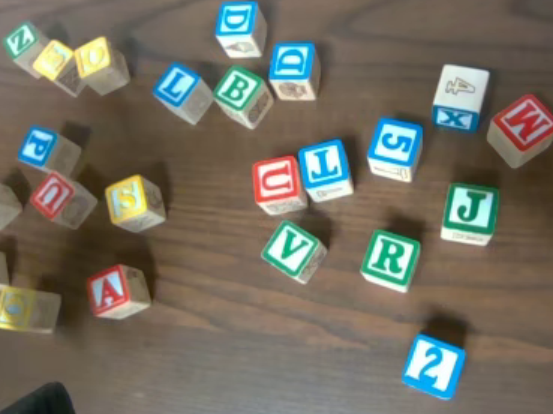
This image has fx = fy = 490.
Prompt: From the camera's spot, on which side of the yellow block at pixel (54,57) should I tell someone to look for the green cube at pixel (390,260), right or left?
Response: Right.

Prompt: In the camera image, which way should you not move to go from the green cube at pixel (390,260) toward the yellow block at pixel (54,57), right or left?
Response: Right.

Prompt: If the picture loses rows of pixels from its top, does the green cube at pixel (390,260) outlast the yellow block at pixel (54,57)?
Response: Yes.

